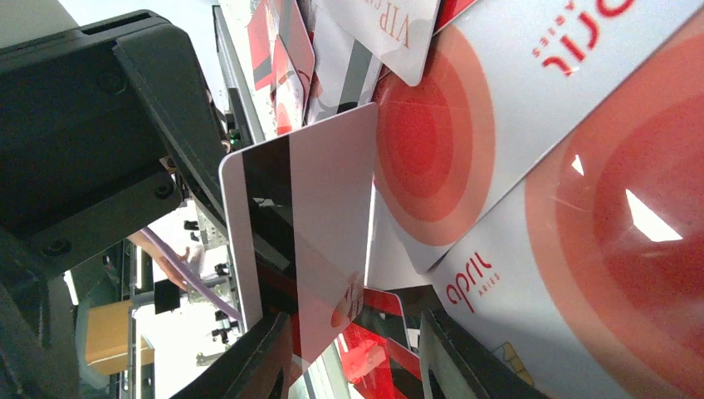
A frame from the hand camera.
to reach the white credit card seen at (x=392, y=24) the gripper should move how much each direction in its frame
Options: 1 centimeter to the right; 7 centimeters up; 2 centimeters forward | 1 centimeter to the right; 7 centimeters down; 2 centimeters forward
1 centimeter to the right; 7 centimeters up; 2 centimeters forward
